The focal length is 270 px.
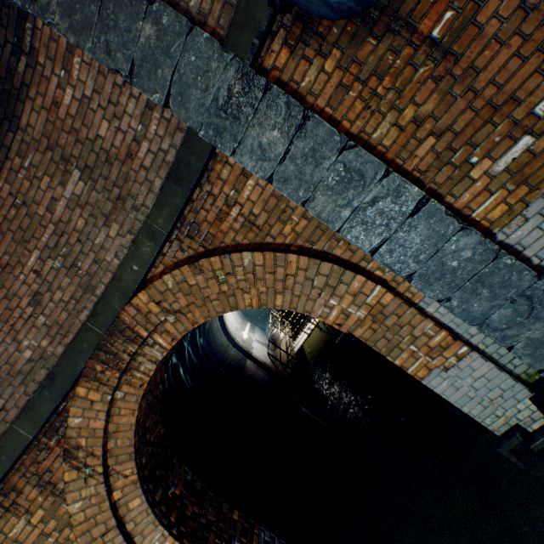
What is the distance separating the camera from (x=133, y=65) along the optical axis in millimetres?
2363

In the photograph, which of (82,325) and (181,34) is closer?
(181,34)

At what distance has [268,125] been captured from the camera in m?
2.28

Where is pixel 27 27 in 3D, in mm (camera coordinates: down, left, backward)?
(-2351, 2351, -2617)

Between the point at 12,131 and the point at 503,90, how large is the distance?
180 inches

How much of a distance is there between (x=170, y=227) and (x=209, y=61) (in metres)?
1.50

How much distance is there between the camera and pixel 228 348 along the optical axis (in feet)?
34.0

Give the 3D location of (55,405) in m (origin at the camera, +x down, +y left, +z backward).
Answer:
(1.51, 2.45, -3.08)

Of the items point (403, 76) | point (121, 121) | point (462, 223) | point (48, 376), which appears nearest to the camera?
point (403, 76)

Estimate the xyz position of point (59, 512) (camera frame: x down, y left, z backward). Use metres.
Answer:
(2.72, 2.40, -3.08)

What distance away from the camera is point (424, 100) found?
2098mm

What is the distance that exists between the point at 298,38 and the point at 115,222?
2494mm

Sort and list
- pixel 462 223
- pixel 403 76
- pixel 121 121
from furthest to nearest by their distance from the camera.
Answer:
1. pixel 121 121
2. pixel 462 223
3. pixel 403 76

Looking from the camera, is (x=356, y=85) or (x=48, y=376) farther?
(x=48, y=376)

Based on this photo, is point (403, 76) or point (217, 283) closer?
point (403, 76)

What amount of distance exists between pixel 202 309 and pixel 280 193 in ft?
5.21

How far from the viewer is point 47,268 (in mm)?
3150

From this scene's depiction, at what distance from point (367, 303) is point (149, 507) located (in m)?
3.48

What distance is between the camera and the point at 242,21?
2.12 m

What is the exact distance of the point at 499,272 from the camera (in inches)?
90.3

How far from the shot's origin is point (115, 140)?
2799 millimetres

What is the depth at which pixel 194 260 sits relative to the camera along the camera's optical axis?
3008mm

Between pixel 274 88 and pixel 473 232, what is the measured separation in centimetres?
199
